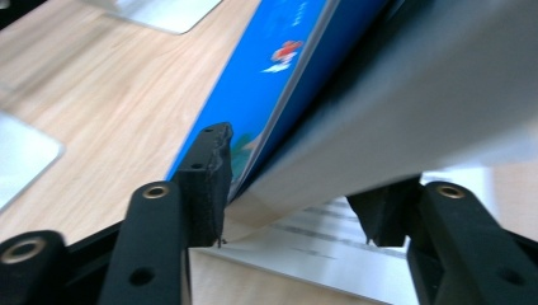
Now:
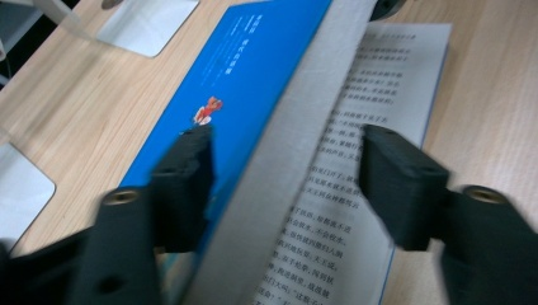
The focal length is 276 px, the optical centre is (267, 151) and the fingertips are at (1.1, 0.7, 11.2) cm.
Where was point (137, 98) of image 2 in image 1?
[166, 68]
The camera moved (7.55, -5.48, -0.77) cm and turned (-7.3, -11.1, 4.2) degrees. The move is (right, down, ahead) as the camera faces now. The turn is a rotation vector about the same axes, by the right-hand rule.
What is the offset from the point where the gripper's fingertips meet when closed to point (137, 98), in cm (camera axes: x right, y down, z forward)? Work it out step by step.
Same point in image 1: (166, 68)
Lens distortion: small
Corrected for the turn = (166, 68) rotated by (7.3, 11.1, -4.2) degrees = (213, 39)
Parallax in x = 213 - 137 = 76 px
Pixels from centre = 213 - 267 = -54 px
Depth = (focal length × move right - pixels from centre × move ahead) / parallax = (276 × 7.55 - (-54) × (-0.77)) / 76 = (2083.8 - 41.58) / 76 = 2042.22 / 76 = 26.9 cm
Right of the camera = (x - centre x) × depth / focal length = (137 - 267) × 26.9 / 276 = -12.7 cm
Down from the camera = (y - centre y) × depth / focal length = (98 - 151) × 26.9 / 276 = -5.2 cm
From the fingertips = (right, down, depth) - fingertips = (-12.7, -5.2, 26.9) - (1.1, 0.7, 11.2) = (-13.8, -5.9, 15.7) cm
Would the fingertips close on that exact spot? no
